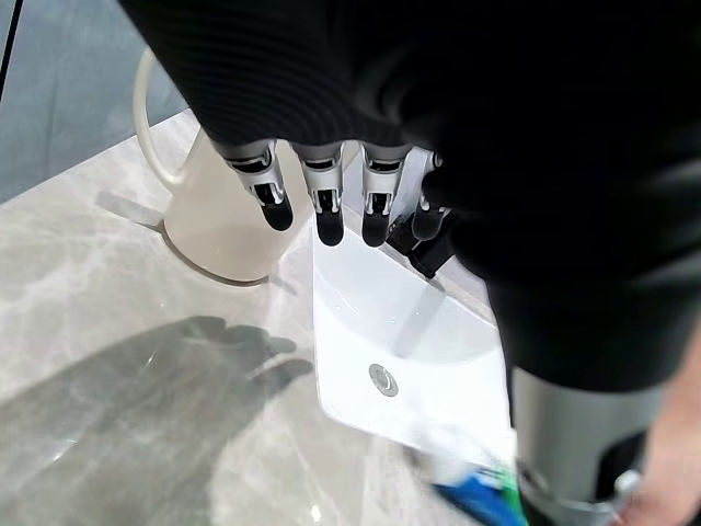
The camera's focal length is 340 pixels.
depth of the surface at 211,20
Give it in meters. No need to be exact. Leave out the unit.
0.06
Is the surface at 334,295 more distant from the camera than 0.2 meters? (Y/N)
Y.
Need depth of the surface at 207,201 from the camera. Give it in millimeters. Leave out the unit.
236
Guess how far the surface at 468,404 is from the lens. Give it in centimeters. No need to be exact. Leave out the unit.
54
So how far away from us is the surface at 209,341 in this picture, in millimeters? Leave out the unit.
219
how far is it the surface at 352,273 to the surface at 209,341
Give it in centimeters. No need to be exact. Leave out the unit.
30
